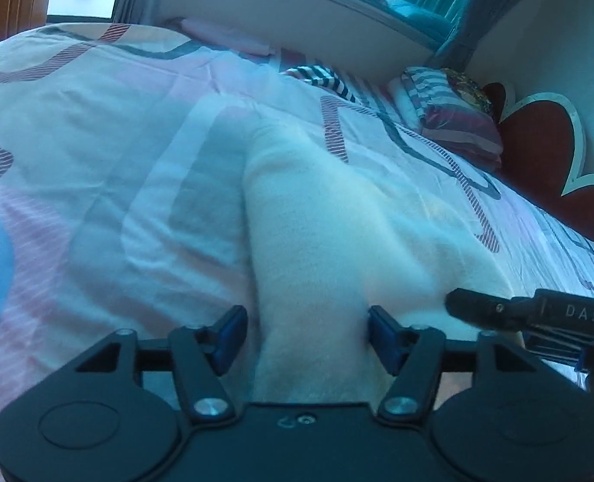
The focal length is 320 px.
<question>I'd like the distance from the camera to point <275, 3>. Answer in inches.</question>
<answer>about 57.2in</answer>
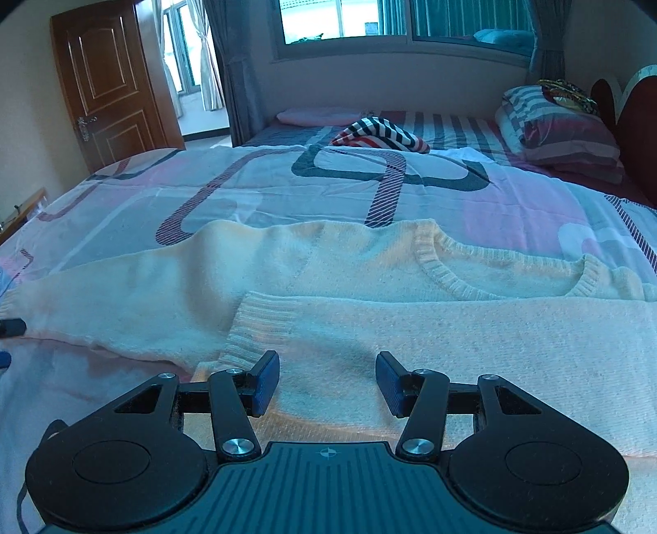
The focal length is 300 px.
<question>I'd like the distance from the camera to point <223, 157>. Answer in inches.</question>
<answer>about 18.2in</answer>
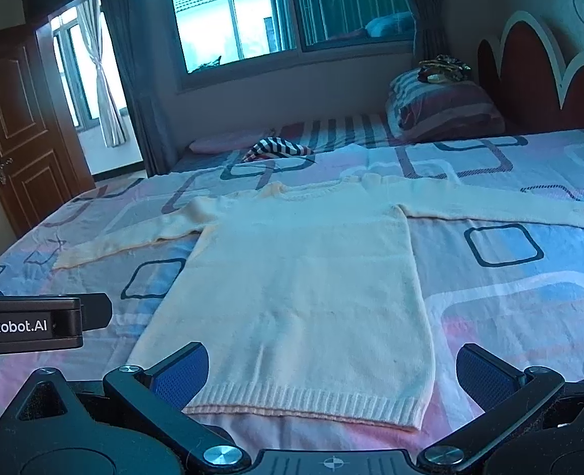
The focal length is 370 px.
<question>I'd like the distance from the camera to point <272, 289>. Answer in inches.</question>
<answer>about 20.6in</answer>
